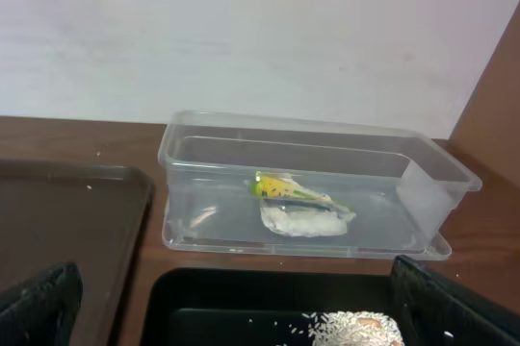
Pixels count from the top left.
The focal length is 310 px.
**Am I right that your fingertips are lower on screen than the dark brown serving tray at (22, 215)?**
yes

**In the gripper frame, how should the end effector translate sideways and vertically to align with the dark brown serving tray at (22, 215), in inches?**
9.2 to the left, 4.7 down

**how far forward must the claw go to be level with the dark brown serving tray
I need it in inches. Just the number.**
8.8

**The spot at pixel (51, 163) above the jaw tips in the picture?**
yes

